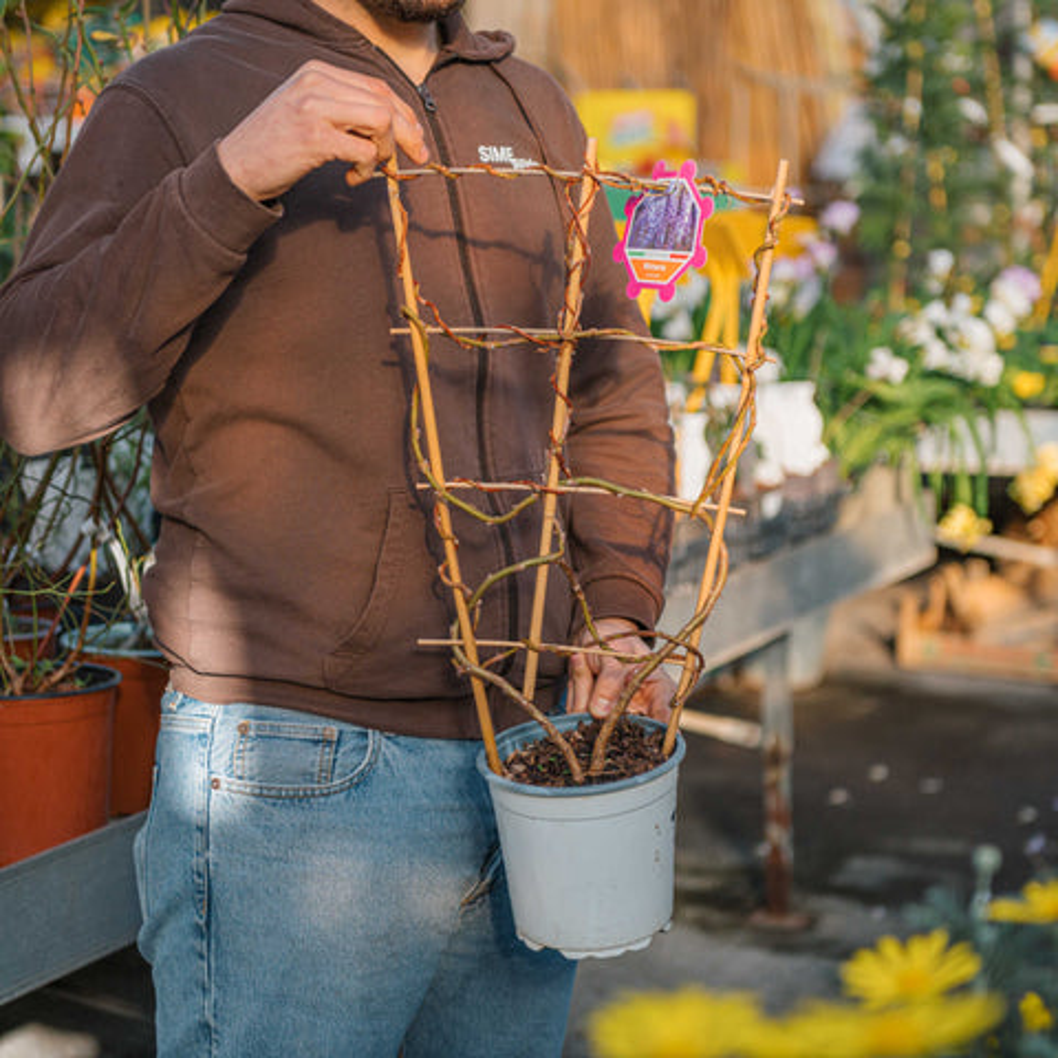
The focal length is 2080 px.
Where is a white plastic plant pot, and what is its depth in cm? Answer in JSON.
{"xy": [587, 854], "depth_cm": 166.4}
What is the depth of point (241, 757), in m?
1.767
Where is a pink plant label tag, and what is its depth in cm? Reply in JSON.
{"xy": [664, 232], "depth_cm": 171.2}
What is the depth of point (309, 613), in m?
1.799
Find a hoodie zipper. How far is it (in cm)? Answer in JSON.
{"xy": [481, 353], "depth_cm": 187.8}
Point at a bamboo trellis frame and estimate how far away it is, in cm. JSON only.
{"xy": [556, 470], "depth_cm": 171.6}
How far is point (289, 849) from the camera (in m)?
1.781
